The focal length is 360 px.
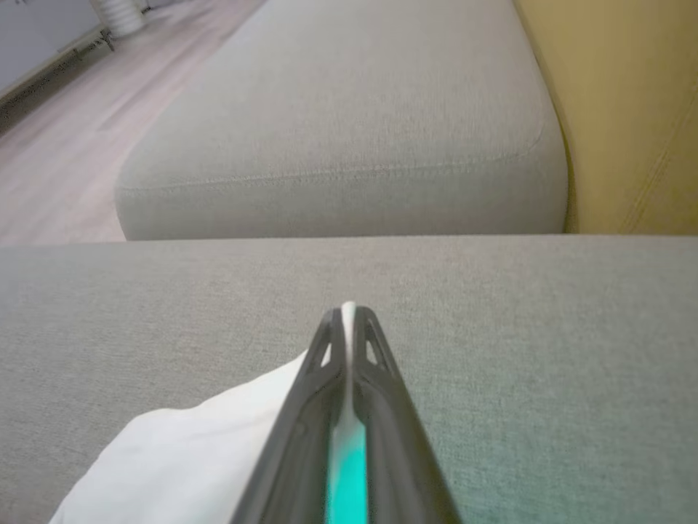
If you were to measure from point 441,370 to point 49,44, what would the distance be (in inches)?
116.33

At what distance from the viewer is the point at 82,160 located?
1393 mm

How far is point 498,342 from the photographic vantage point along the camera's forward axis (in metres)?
0.17

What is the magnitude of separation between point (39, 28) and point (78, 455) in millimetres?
2867

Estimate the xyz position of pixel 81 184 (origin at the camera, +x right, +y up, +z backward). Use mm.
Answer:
(-949, 275, -1258)

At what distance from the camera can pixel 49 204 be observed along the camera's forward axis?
1.21 m

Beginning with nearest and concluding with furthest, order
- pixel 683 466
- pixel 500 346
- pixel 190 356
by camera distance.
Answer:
pixel 683 466, pixel 500 346, pixel 190 356

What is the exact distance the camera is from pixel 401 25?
1.811 feet

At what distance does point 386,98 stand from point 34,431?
0.41 metres

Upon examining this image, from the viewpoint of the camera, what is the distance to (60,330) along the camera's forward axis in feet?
0.77

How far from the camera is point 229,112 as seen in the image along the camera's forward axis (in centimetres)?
46.2

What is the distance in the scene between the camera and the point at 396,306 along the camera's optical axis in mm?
200

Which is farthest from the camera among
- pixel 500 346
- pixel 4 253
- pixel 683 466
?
pixel 4 253

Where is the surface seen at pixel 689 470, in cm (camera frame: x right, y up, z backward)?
(12.5, -7.6, -12.0)

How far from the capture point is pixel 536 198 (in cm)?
36.5

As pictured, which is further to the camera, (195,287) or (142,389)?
(195,287)

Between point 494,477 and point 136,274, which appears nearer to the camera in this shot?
point 494,477

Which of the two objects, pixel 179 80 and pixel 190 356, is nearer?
pixel 190 356

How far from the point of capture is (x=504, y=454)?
13.4cm

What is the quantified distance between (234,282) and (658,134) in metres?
0.33

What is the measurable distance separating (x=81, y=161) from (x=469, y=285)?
1.68 metres

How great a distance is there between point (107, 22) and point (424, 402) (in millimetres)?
3450

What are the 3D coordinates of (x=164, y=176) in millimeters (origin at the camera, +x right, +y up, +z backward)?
(-223, 103, -436)
